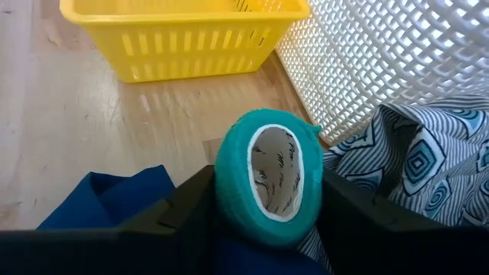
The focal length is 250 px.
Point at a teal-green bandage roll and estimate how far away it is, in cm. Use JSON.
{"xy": [269, 160], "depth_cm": 10.5}
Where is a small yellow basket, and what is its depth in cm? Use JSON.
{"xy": [165, 39], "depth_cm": 12.3}
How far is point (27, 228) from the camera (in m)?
0.109
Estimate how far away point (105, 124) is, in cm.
13.8
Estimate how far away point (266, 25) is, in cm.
13.2
